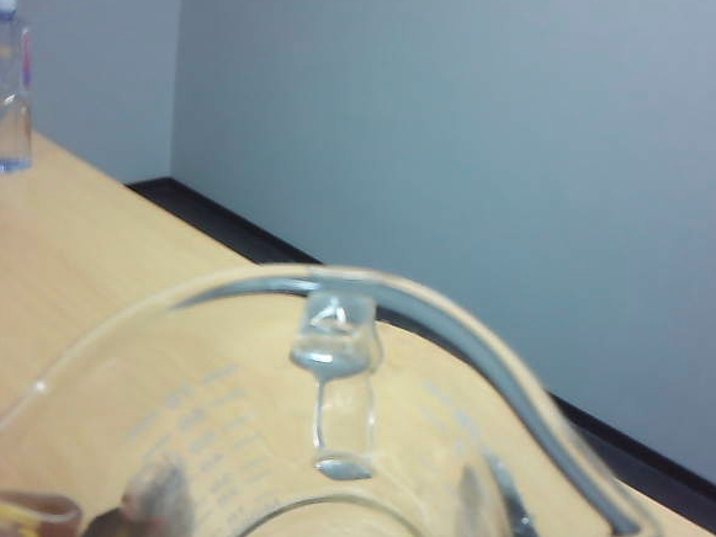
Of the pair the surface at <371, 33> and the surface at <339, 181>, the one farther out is the surface at <339, 181>.
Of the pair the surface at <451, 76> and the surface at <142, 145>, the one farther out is the surface at <142, 145>.
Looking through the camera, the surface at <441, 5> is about 1.4 m away.
